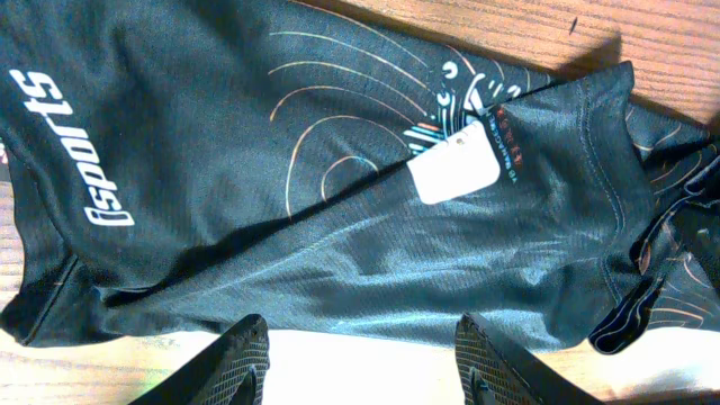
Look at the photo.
Would a gripper entering from the left border of the photo reach the fabric @ (218, 123) sooner than one entering from the right border?
Yes

Which side edge of the frame is the fabric @ (218, 123) farthest from: right or left?
Right

